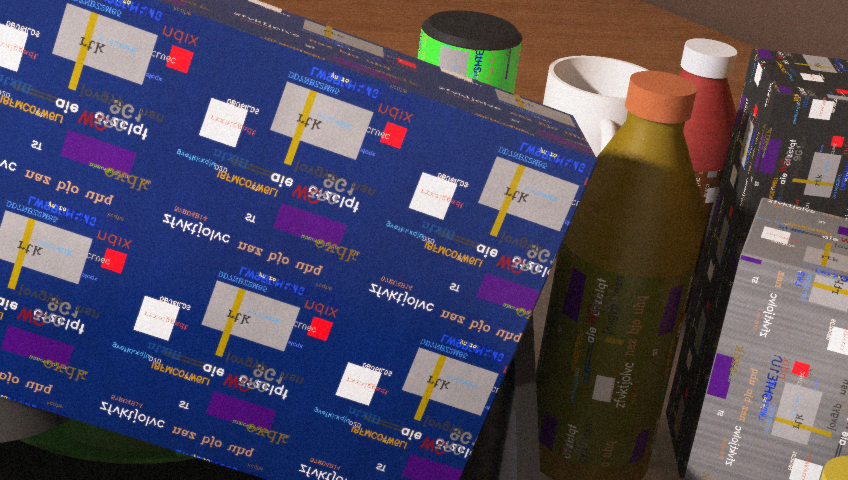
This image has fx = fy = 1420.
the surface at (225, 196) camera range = 51.6 centimetres
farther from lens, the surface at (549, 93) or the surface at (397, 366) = The surface at (549, 93)
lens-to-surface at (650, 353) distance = 66.5 centimetres
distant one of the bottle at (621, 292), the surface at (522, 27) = The surface at (522, 27)
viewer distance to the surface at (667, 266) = 64.3 centimetres
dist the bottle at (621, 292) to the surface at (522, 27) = 321.8 centimetres
